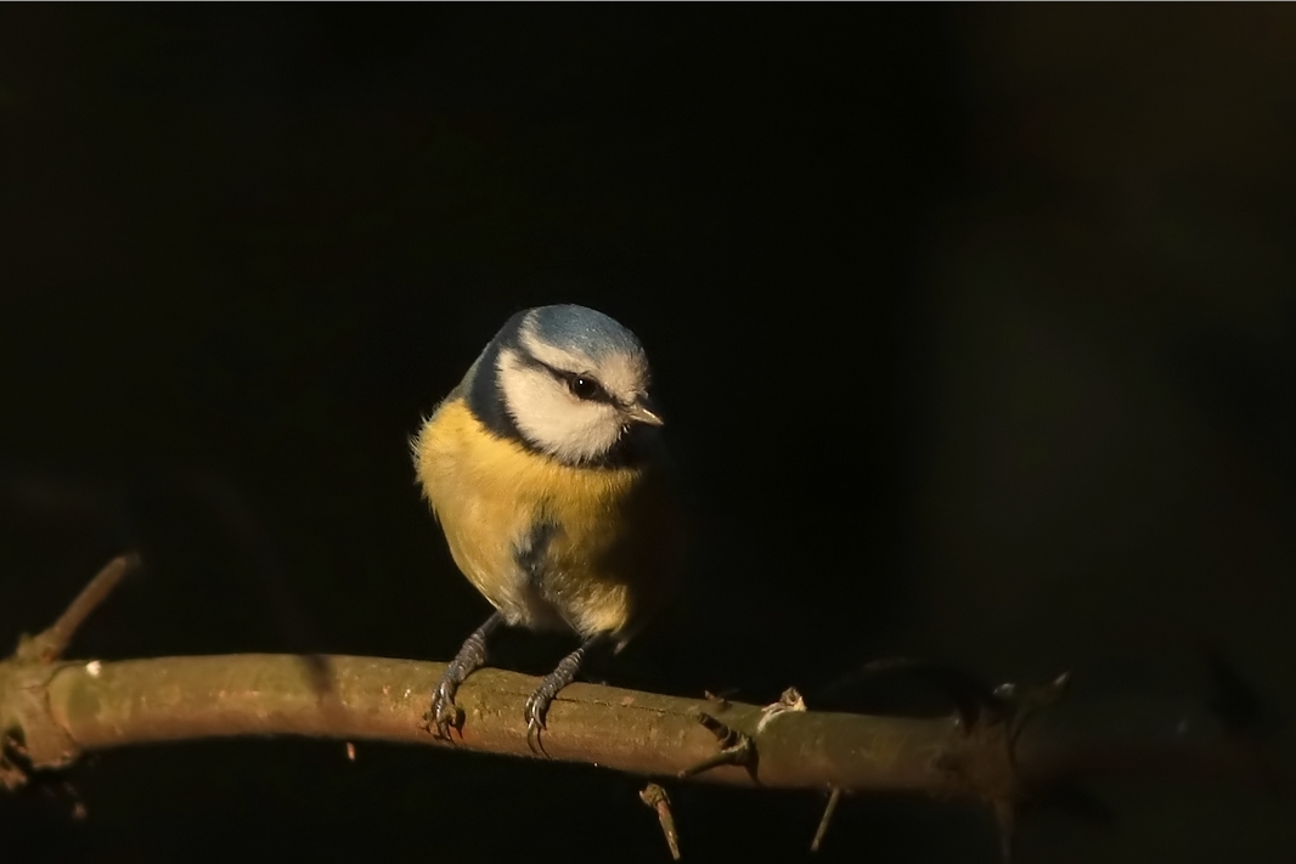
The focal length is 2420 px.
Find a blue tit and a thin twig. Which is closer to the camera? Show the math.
Blue tit: pixel (551, 493), depth ≈ 47.8 cm
Thin twig: pixel (181, 713), depth ≈ 39.7 cm
Comparison: 39.7 < 47.8
Closer: thin twig
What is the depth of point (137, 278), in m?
0.638
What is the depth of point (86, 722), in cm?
40.8
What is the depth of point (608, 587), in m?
0.491
